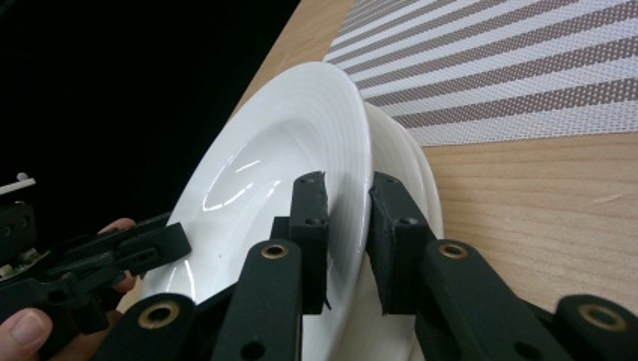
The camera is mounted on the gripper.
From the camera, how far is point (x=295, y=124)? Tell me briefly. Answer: The camera is 7.2 inches from point (x=295, y=124).
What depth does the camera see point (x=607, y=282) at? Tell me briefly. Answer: Roughly 4.0 inches from the viewpoint.
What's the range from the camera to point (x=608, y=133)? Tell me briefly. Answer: Its depth is about 4.8 inches.
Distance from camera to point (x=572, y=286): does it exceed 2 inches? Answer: Yes.
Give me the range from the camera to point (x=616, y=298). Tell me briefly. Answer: Roughly 3.9 inches from the viewpoint.
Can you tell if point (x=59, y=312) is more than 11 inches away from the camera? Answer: No.
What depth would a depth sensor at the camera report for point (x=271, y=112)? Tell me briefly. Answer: Somewhere near 8.0 inches.
